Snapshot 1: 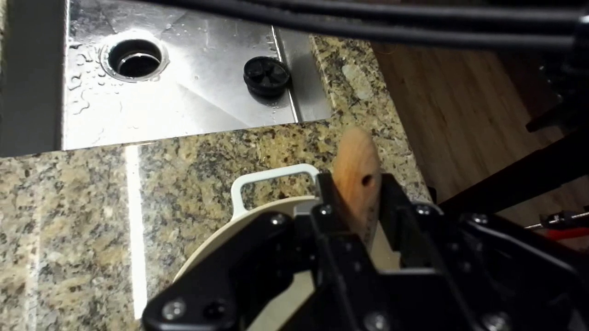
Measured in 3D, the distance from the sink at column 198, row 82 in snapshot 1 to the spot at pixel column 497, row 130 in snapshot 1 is 1498 millimeters.
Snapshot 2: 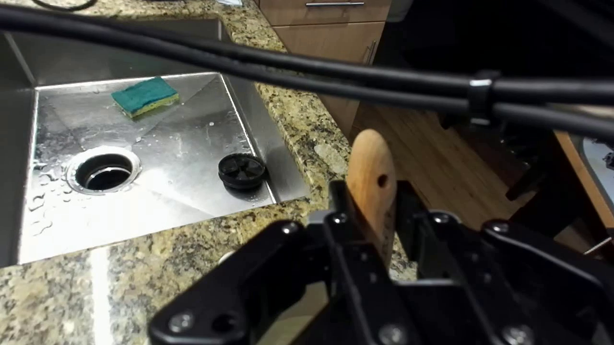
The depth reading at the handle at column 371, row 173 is 153 millimeters.
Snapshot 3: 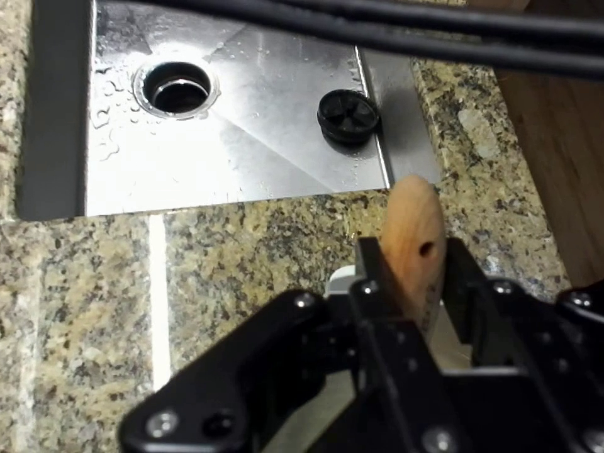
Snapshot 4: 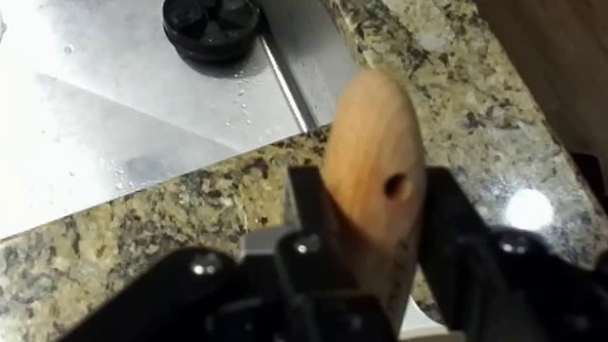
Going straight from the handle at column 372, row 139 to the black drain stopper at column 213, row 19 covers 482 millimeters.
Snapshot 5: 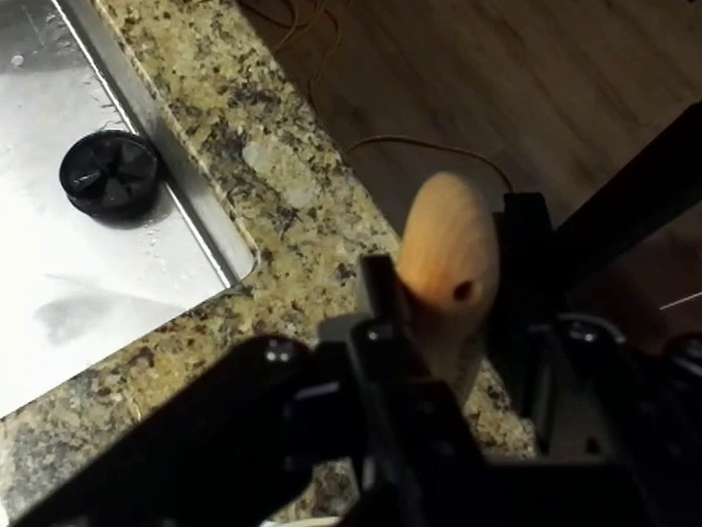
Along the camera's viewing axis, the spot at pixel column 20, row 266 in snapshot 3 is 384 millimeters out.
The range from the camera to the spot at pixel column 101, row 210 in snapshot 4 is 399 millimeters.
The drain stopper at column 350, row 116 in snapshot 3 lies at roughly 629 millimeters from the camera.
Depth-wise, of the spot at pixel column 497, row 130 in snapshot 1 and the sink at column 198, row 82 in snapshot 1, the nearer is the sink at column 198, row 82 in snapshot 1.
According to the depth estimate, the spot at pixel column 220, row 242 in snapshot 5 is 601 millimeters from the camera.
